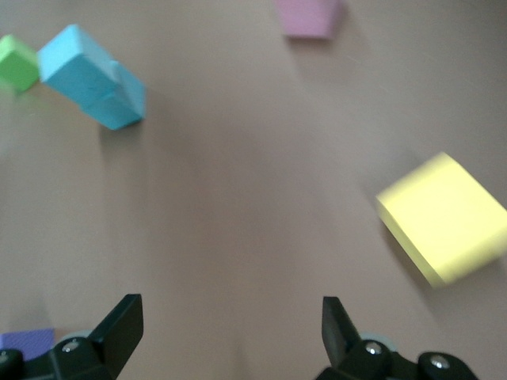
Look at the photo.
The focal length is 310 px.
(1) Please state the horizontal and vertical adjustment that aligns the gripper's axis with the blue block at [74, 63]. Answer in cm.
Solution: 19.4 cm to the left, then 18.3 cm up
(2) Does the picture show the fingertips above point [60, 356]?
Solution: yes
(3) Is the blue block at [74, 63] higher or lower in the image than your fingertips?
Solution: higher
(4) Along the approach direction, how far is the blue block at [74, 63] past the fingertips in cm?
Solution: 20.8 cm
